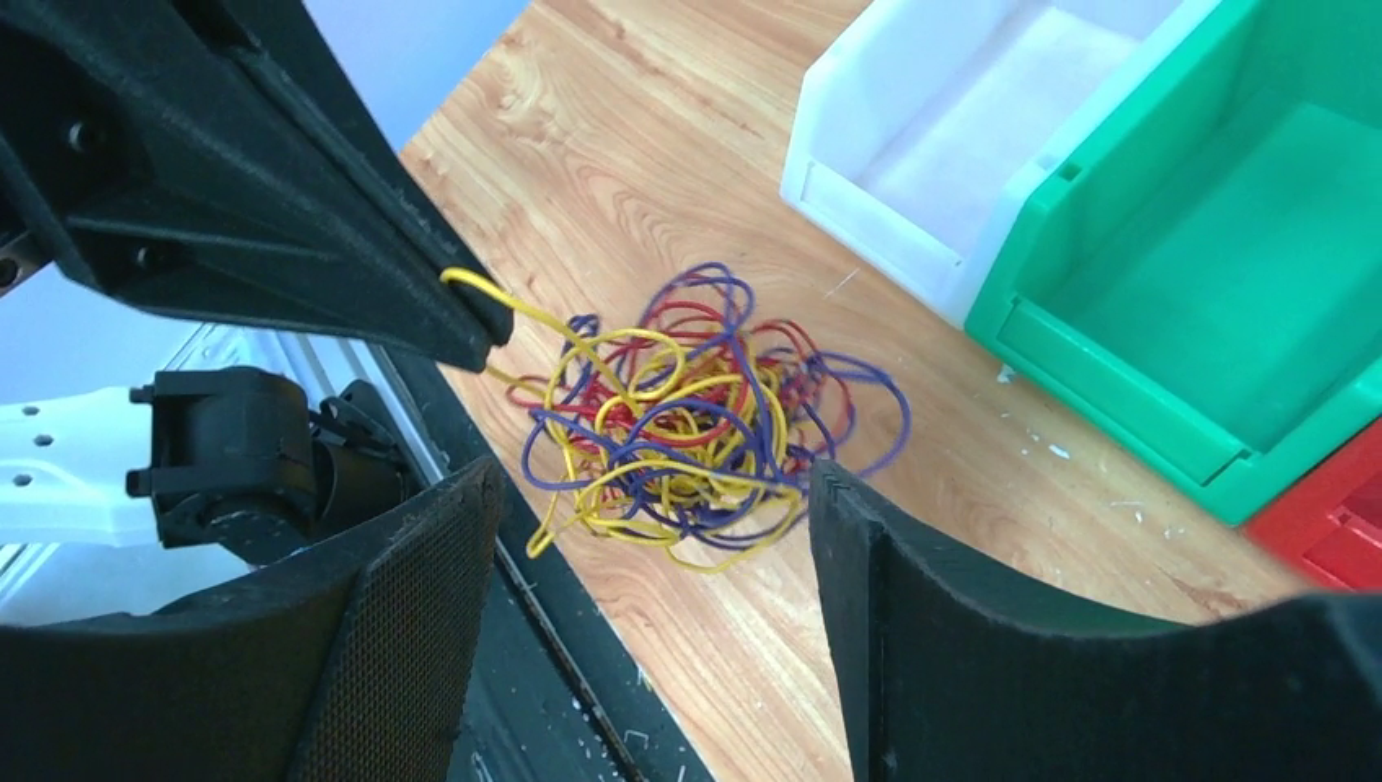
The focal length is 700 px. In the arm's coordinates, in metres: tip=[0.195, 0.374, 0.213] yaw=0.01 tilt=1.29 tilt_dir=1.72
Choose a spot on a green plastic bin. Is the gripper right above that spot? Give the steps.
Green plastic bin: at (1177, 302)
Going straight down, the gripper lands at: (857, 583)
Error right in the image ≈ 0.146 m
Error up in the image ≈ 0.109 m
Image right, in the arm's axes = (cos(yaw), sin(yaw)) = (cos(0.01), sin(0.01)) = (1.000, 0.010)
Image up, in the arm's axes = (-sin(yaw), cos(yaw)) = (-0.010, 1.000)
Move = error right · image right + error up · image up = 0.146 · (1.000, 0.010) + 0.109 · (-0.010, 1.000) = (0.145, 0.110) m
Goal = tip + move = (0.195, 0.374) + (0.145, 0.110) = (0.340, 0.484) m
Length of the move = √(0.145² + 0.110²) = 0.182 m
Lined up (within 0.02 m)? 0.182 ≥ 0.02, so no
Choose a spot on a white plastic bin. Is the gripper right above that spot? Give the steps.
White plastic bin: at (957, 93)
Going straight down, the gripper lands at: (857, 583)
Error right in the image ≈ 0.077 m
Error up in the image ≈ 0.247 m
Image right, in the arm's axes = (cos(yaw), sin(yaw)) = (cos(0.01), sin(0.01)) = (1.000, 0.010)
Image up, in the arm's axes = (-sin(yaw), cos(yaw)) = (-0.010, 1.000)
Move = error right · image right + error up · image up = 0.077 · (1.000, 0.010) + 0.247 · (-0.010, 1.000) = (0.075, 0.248) m
Goal = tip + move = (0.195, 0.374) + (0.075, 0.248) = (0.270, 0.622) m
Length of the move = √(0.075² + 0.248²) = 0.259 m
Lined up (within 0.02 m)? 0.259 ≥ 0.02, so no
